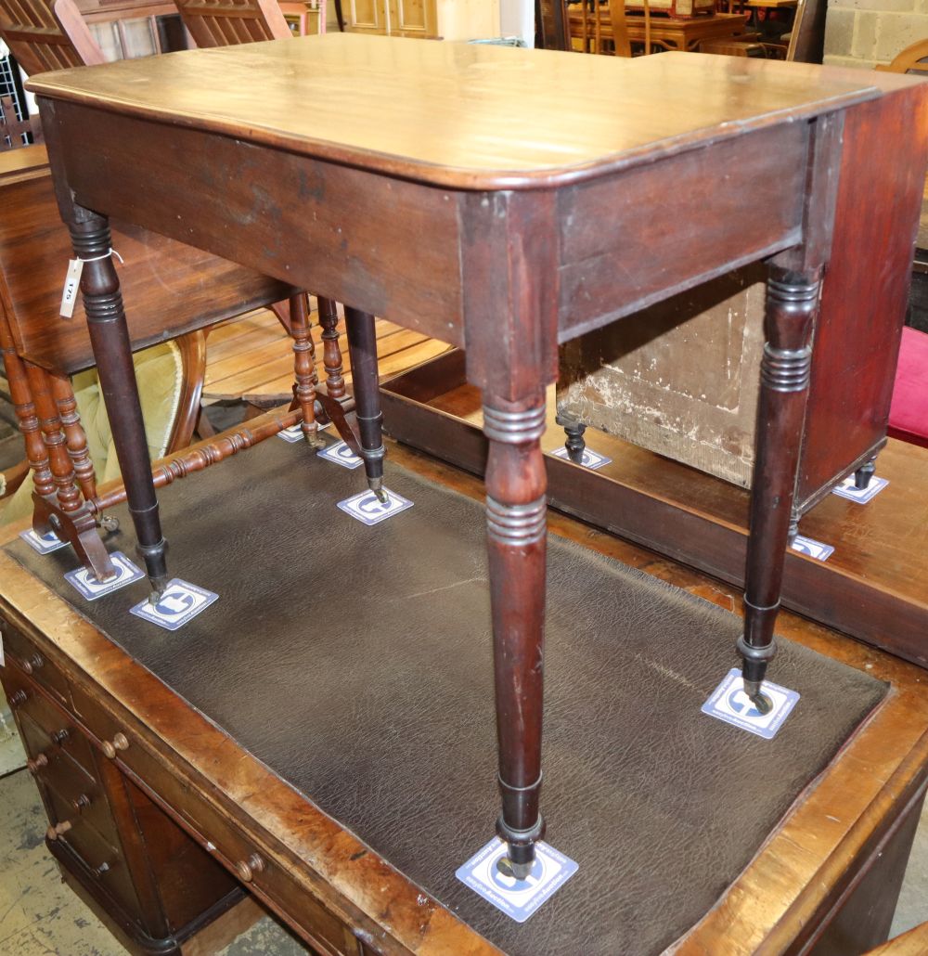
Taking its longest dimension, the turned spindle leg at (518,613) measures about 0.5 m.
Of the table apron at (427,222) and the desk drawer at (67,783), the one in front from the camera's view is the table apron.
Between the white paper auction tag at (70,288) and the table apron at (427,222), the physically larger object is the table apron.
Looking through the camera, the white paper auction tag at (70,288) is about 2.2 m away.
